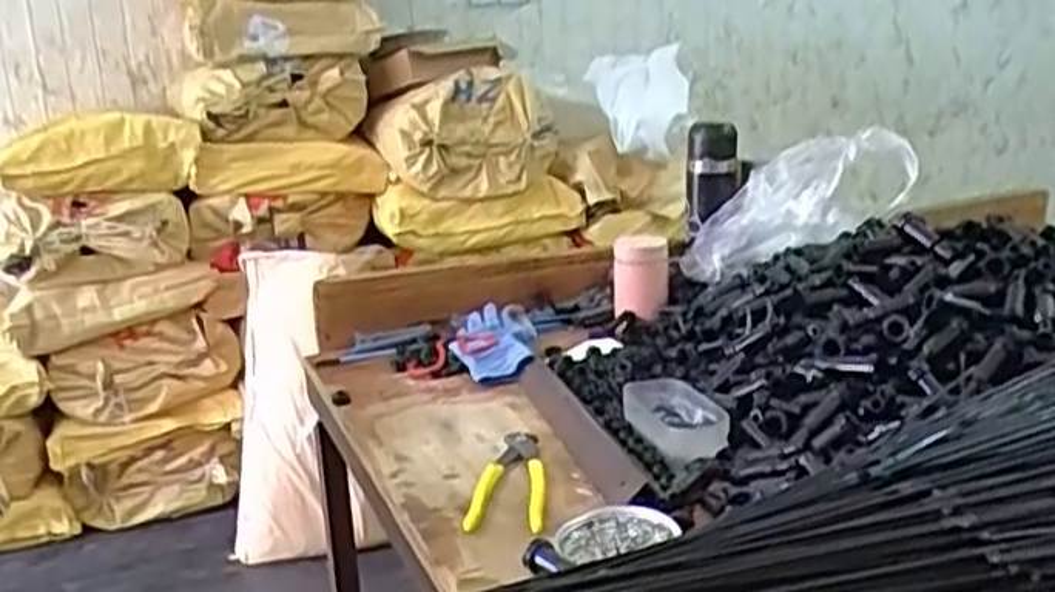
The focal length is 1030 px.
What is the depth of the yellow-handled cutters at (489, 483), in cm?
85.7
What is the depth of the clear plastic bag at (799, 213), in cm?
119.8
